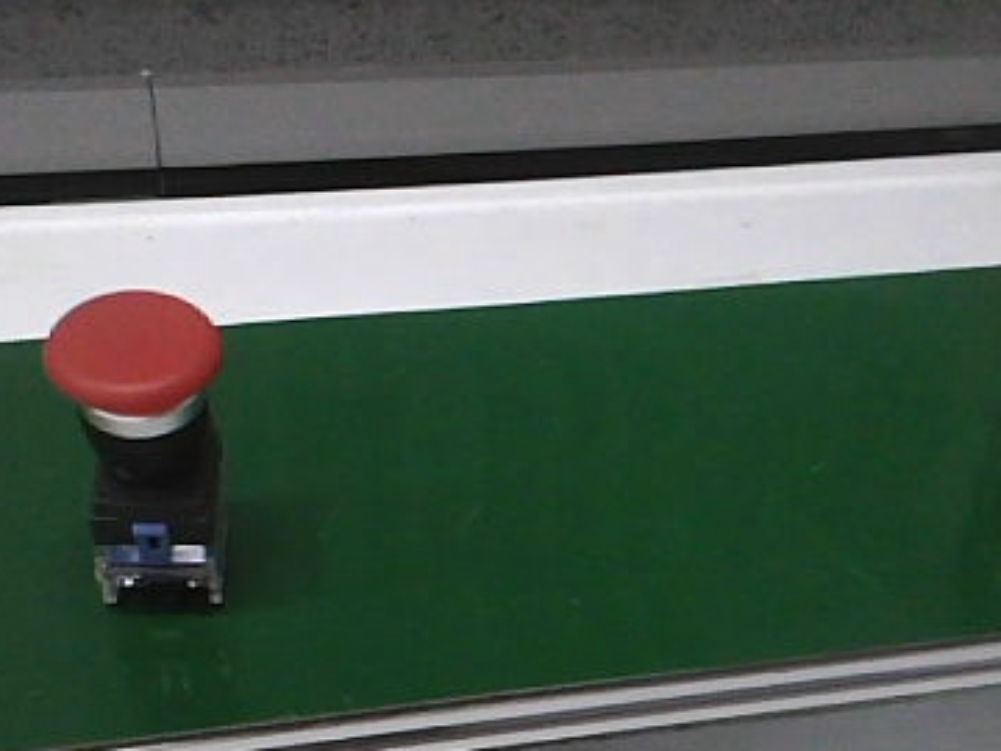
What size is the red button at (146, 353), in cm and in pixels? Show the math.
Real size ≈ 3.7 cm
Edges: (45, 353), (221, 353)
Size in pixels = 221 - 45 = 176 px
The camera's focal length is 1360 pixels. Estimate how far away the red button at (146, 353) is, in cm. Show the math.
Distance from the camera = focal length × real size / size in pixels = 1360 × 3.7 / 176 = 28.6 cm
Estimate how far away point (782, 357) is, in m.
0.423
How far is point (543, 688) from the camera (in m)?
0.337
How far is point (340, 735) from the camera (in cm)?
32.9
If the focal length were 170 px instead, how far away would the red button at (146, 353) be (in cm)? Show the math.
Distance from the camera = focal length × real size / size in pixels = 170 × 3.7 / 176 = 3.6 cm
